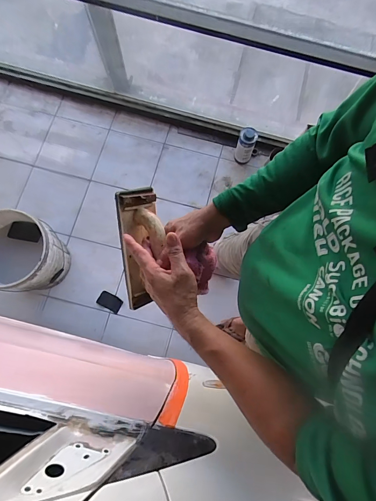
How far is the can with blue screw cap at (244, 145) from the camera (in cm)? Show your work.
Opposite edges: (251, 127), (240, 164)
Actual size: about 19.3 cm
Size in pixels = sqrt((251 - 240)^2 + (164 - 127)^2) = 39 px
Focal length: about 310 px
Distance = focal length * actual size / size in pixels = 310 * 19.3 / 39 = 153.4 cm
